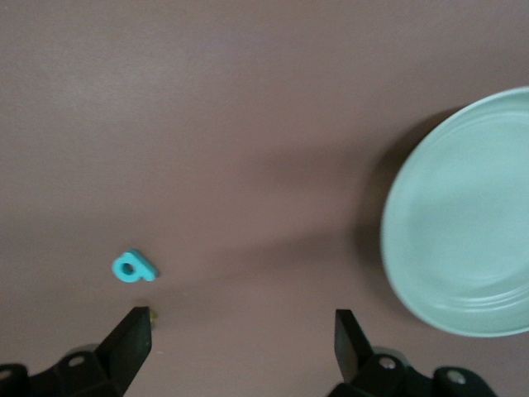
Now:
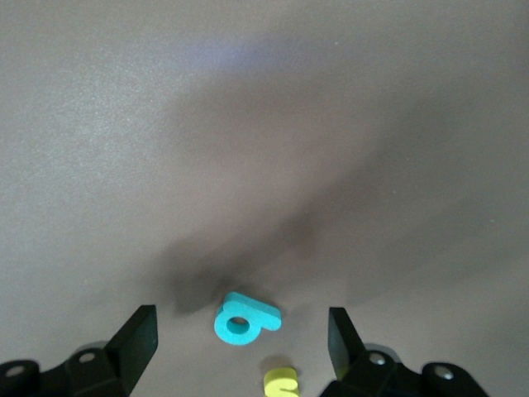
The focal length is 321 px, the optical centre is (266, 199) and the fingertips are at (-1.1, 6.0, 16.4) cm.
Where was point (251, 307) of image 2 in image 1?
[140, 261]
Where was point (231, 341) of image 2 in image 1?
[119, 276]
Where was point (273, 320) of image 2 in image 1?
[150, 275]
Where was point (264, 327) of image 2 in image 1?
[142, 277]
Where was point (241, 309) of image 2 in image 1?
[133, 260]
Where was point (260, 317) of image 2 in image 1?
[143, 270]
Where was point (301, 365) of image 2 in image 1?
[157, 311]
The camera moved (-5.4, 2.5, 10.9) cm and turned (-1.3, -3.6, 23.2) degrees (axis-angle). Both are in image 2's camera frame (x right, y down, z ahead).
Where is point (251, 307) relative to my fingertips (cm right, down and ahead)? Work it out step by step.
Match in image 1: (140, 261)
Lens distortion: small
Corrected for the turn = (140, 261) rotated by (1.3, 3.6, -23.2) degrees = (195, 292)
Disparity in x = 195 - 251 = -56 px
Pixels from centre = 195 - 266 = -71 px
Depth = (focal length * move right - pixels from centre * move ahead) / disparity = (321 * (-5.4) - (-71) * 10.9) / (-56) = (-1733.4 - (-773.9)) / (-56) = -959.5 / (-56) = 17.1 cm
Right of the camera = (x - centre x) * depth / focal length = (251 - 266) * 17.1 / 321 = -0.8 cm
Down from the camera = (y - centre y) * depth / focal length = (307 - 199) * 17.1 / 321 = 5.8 cm
From the fingertips = (right, down, depth) - fingertips = (-0.8, 5.8, 17.1) - (-1.1, 6.0, 16.4) = (0.3, -0.2, 0.7) cm
Between the fingers? maybe
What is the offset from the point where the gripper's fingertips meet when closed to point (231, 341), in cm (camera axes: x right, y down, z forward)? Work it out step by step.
Match in image 1: (119, 276)
Lens distortion: small
Corrected for the turn = (119, 276) rotated by (1.3, 3.6, -23.2) degrees = (182, 313)
Disparity in x = 182 - 231 = -49 px
Pixels from centre = 182 - 266 = -84 px
Depth = (focal length * move right - pixels from centre * move ahead) / disparity = (321 * (-5.4) - (-84) * 10.9) / (-49) = (-1733.4 - (-915.6)) / (-49) = -817.8 / (-49) = 16.7 cm
Right of the camera = (x - centre x) * depth / focal length = (231 - 266) * 16.7 / 321 = -1.8 cm
Down from the camera = (y - centre y) * depth / focal length = (341 - 199) * 16.7 / 321 = 7.4 cm
From the fingertips = (right, down, depth) - fingertips = (-1.8, 7.4, 16.7) - (-1.1, 6.0, 16.4) = (-0.7, 1.4, 0.3) cm
Between the fingers? maybe
